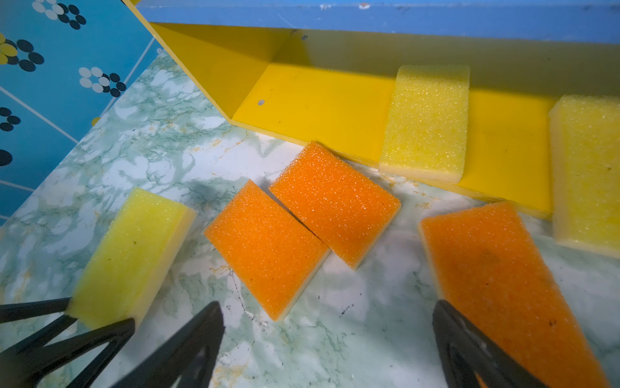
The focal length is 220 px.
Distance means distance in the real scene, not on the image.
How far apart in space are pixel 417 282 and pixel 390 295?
0.024 metres

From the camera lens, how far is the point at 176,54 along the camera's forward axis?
0.227 metres

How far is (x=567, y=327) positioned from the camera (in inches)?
5.16

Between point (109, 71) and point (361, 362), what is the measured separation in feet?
2.204

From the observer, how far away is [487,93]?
0.224m

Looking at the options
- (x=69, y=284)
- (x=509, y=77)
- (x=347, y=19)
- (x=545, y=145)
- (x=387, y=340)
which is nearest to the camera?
(x=347, y=19)

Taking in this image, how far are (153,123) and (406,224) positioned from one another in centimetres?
41.5

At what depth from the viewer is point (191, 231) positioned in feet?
0.826

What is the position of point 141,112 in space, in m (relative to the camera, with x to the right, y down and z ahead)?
(-0.317, -0.129, 0.386)

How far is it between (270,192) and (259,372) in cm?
15.4

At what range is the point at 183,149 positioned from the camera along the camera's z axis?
31.5 centimetres

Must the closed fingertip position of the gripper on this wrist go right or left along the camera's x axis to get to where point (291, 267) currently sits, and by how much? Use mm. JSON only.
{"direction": "left", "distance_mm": 25}

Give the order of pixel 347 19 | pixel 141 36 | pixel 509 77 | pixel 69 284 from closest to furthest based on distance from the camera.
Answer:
1. pixel 347 19
2. pixel 509 77
3. pixel 69 284
4. pixel 141 36

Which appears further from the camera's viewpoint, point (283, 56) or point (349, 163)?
point (283, 56)

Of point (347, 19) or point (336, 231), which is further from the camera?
point (336, 231)

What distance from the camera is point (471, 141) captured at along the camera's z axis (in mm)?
207

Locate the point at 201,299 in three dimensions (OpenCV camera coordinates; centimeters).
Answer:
(-11.7, 10.0, 21.4)

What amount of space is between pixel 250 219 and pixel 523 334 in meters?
0.220

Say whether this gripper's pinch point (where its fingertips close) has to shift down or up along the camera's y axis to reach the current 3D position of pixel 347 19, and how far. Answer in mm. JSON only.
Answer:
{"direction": "up", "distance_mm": 137}

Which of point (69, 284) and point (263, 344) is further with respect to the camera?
point (69, 284)

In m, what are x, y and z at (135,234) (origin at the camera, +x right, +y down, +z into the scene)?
(-0.178, 0.040, 0.209)

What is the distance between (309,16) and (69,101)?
580 millimetres

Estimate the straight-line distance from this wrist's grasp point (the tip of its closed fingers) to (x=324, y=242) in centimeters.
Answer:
9.5

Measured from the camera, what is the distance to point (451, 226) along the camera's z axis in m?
0.170

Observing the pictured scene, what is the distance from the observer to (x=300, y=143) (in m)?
0.260

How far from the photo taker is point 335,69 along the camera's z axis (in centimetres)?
29.3

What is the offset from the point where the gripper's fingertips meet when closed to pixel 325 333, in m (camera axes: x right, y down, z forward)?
(0.004, 0.059, 0.083)
